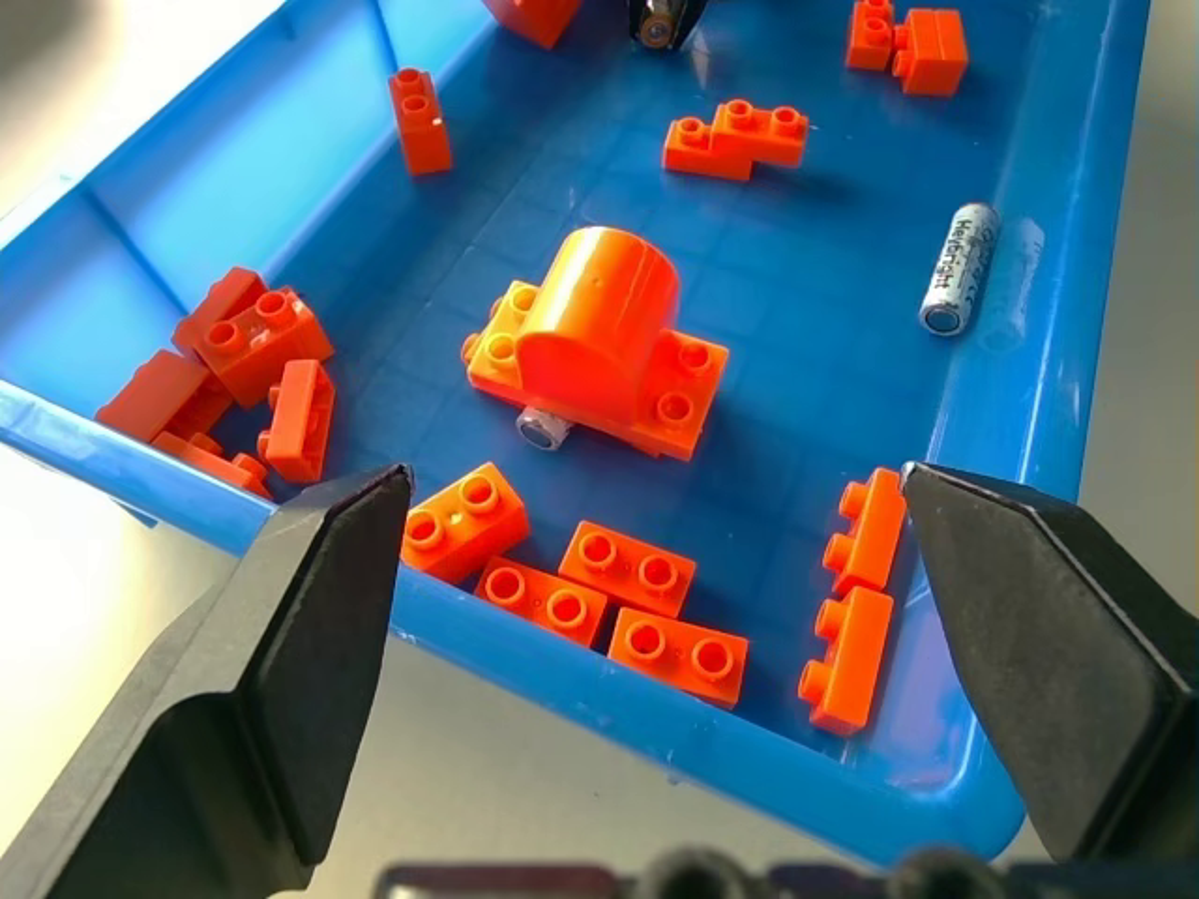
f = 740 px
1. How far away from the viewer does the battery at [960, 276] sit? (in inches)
Close to 7 inches.
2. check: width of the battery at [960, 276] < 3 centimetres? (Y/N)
Y.
